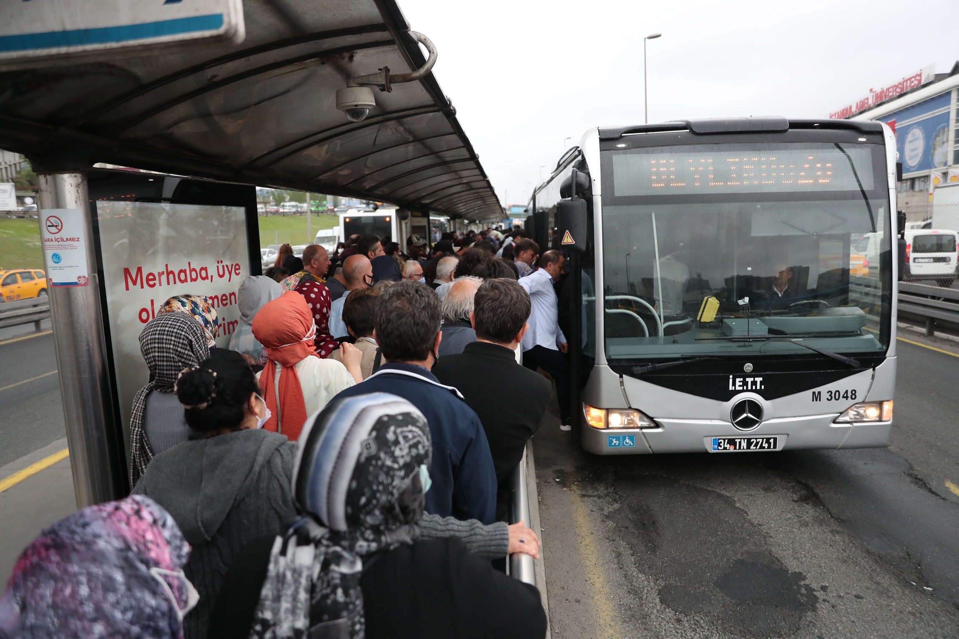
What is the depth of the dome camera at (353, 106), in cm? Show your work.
Edges: (335, 104), (375, 104)
Real span ~ 28.2 cm
Apparent span = 375 - 335 = 40 px
Focal length ~ 630 px
Depth = focal length * real span / apparent span = 630 * 28.2 / 40 = 444.1 cm
